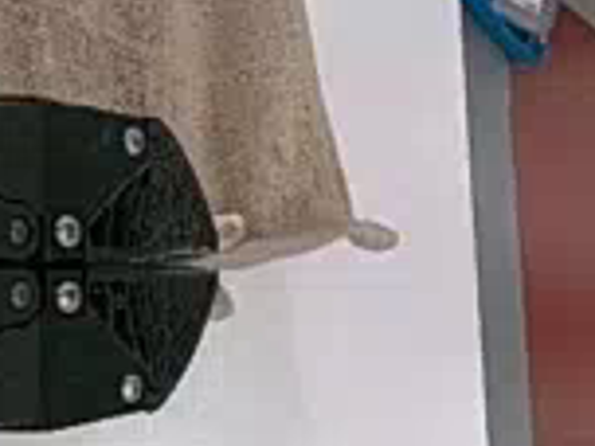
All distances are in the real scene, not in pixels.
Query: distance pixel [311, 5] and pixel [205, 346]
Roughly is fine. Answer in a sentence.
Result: The distance from pixel [311, 5] to pixel [205, 346] is 144 millimeters.
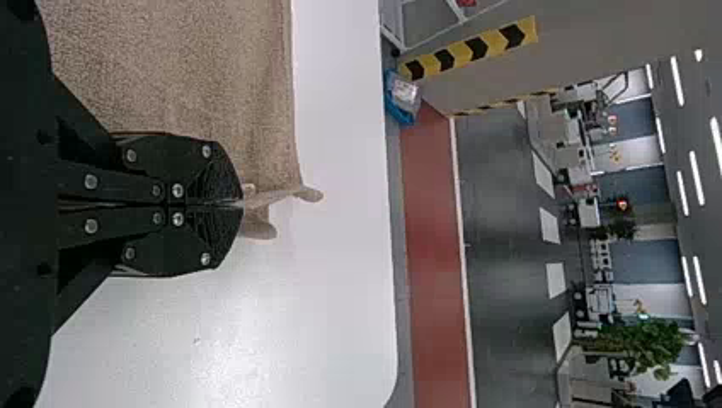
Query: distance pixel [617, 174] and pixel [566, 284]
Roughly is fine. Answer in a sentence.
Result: The distance from pixel [617, 174] to pixel [566, 284] is 6484 millimeters.
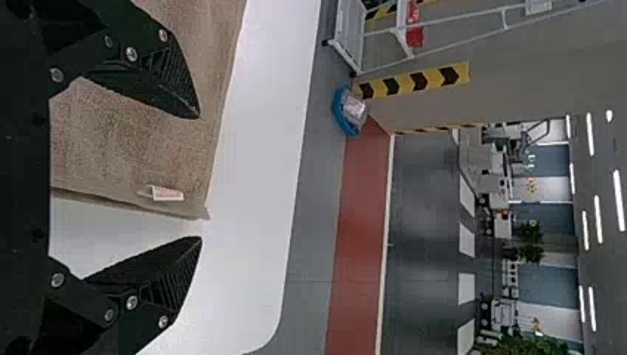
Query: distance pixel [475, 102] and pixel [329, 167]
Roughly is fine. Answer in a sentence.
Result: The distance from pixel [475, 102] to pixel [329, 167] is 1134 millimeters.
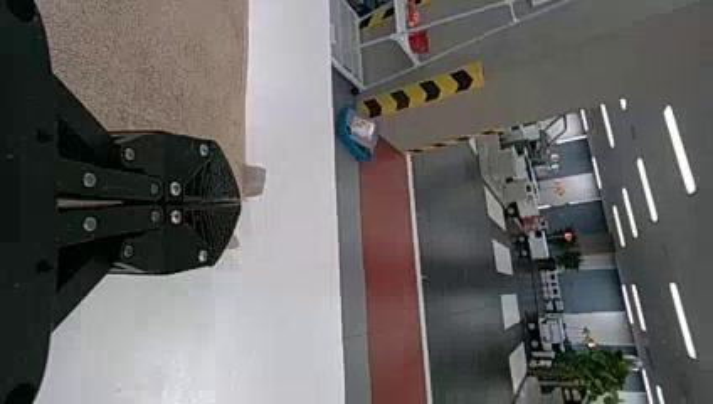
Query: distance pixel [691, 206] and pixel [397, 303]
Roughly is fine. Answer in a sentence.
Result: The distance from pixel [691, 206] to pixel [397, 303] is 5051 millimeters.
